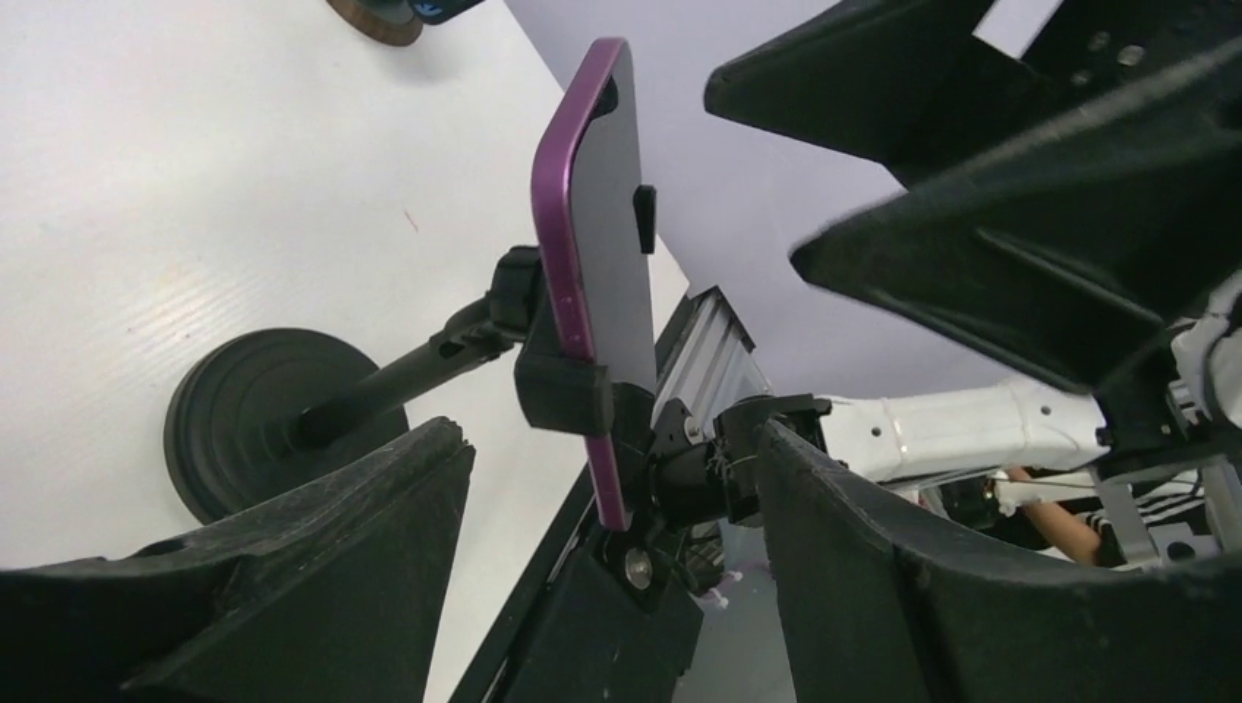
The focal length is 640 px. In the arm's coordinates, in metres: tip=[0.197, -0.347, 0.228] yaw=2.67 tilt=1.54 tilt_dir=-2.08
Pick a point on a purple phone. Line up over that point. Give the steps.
Purple phone: pixel (588, 169)
Spot straight below the gripper: (587, 438)
Offset right in the picture ≈ -0.038 m
Offset up in the picture ≈ 0.035 m
Picture right, in the arm's axes = (cos(yaw), sin(yaw)) = (cos(2.67), sin(2.67)) = (-0.891, 0.454)
Picture up, in the arm's axes = (-sin(yaw), cos(yaw)) = (-0.454, -0.891)
Move = offset right × picture right + offset up × picture up = -0.038 × (-0.891, 0.454) + 0.035 × (-0.454, -0.891) = (0.018, -0.048) m
Target = tip + move = (0.197, -0.347) + (0.018, -0.048) = (0.215, -0.395) m
Length of the move = √(0.018² + (-0.048)²) = 0.051 m
Lined up already (within 0.02 m)? 0.051 ≥ 0.02, so no
